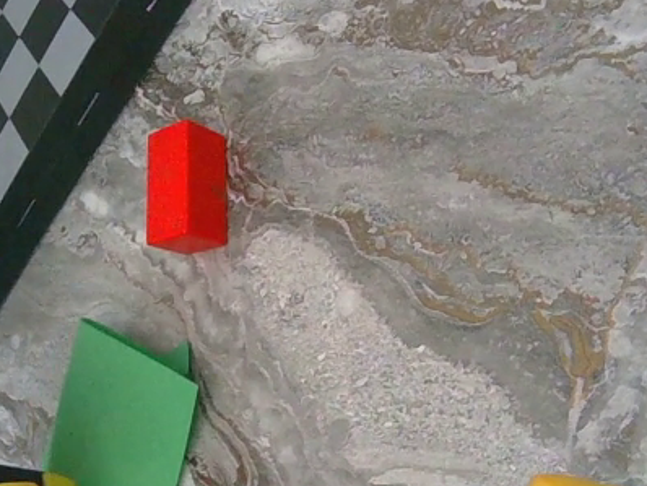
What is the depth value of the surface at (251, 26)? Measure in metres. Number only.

0.342

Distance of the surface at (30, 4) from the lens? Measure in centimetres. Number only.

40.4

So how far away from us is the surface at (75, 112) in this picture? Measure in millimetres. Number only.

372

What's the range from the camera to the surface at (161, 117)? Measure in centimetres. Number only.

37.0

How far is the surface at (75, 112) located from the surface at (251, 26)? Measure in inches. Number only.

4.7

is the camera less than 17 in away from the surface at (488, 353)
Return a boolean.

true

